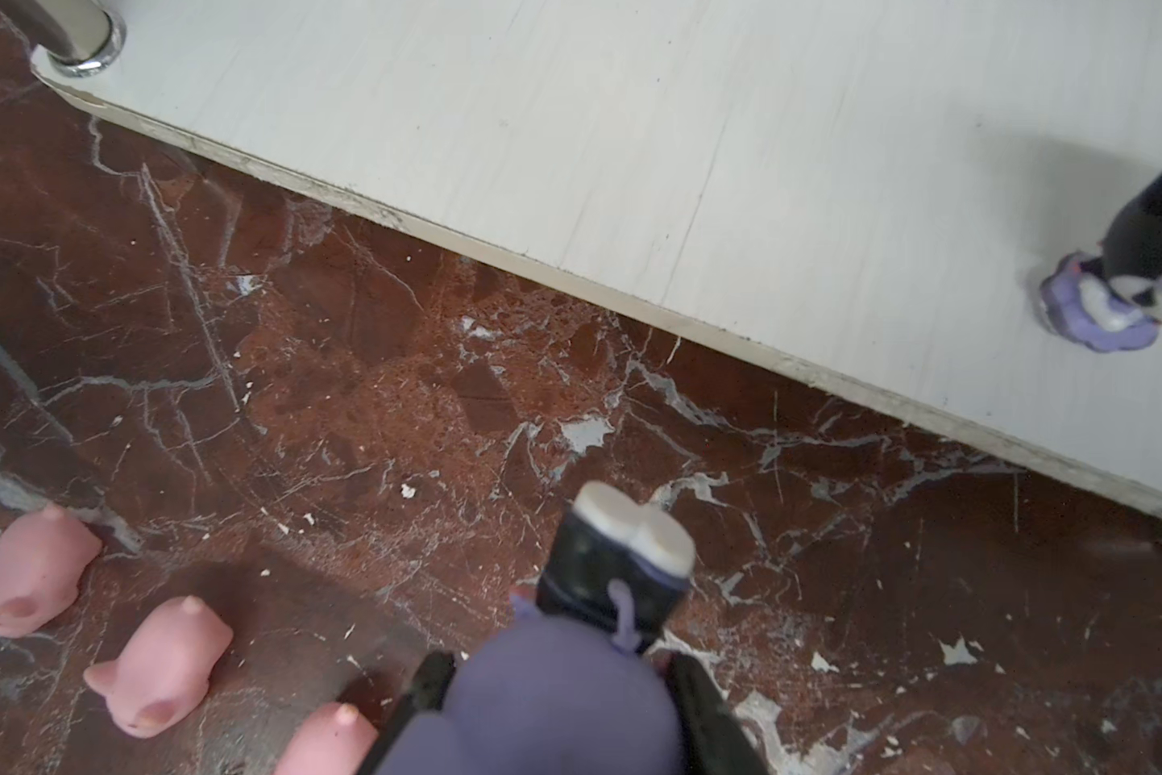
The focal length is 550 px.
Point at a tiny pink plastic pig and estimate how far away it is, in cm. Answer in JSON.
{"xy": [22, 587], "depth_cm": 20.5}
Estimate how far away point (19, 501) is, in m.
0.239
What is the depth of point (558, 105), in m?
0.198
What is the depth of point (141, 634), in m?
0.198
